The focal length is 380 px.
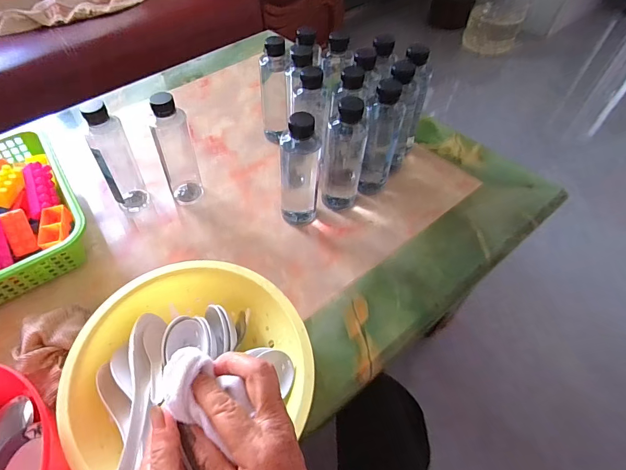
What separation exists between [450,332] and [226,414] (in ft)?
2.683

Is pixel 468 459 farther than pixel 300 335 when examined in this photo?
Yes

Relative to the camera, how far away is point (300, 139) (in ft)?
1.535

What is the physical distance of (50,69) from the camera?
41.62 inches

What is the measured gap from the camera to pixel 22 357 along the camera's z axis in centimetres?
38.9

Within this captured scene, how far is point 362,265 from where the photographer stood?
53.8 cm

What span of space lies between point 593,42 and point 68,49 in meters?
2.634

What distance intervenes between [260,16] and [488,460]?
1.448m

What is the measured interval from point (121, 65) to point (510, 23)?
5.141 ft

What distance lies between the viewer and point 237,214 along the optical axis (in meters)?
0.589

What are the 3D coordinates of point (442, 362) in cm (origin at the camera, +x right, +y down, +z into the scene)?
(30.2, 30.4, 94.6)

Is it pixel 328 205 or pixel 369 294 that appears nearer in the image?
pixel 369 294

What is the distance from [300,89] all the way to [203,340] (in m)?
0.361

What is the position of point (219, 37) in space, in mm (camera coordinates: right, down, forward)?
(-320, -670, 1242)

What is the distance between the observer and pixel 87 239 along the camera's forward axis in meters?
0.560

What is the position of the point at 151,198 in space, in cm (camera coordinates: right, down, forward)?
(-26.8, -6.0, 59.3)

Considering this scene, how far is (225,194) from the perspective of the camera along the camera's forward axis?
612mm

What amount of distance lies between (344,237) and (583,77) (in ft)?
7.950

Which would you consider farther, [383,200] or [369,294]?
[383,200]

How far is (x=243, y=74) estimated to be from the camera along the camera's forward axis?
82.6 cm

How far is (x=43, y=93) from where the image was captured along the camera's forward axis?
1074 millimetres

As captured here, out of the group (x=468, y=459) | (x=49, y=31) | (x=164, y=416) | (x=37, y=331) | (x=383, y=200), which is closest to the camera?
(x=164, y=416)

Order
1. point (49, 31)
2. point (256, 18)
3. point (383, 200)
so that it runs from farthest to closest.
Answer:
point (256, 18) > point (49, 31) > point (383, 200)
